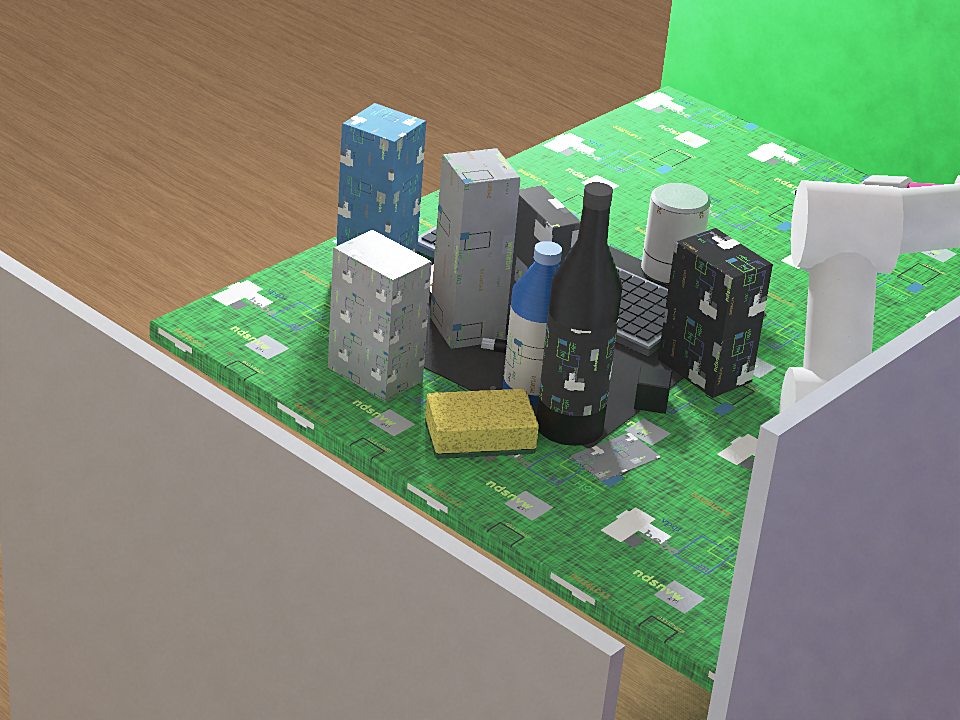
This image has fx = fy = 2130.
### how far away is the spot at x=525, y=158 from the camera in this shot
about 2.90m

### What is the depth value of the can at x=671, y=224?
about 2.60m

### Tell me how far into the scene the sponge at x=481, y=423 sits, measured from the camera.
about 2.30m

### Depth of the spot at x=731, y=218 from the viewer?
about 2.81m

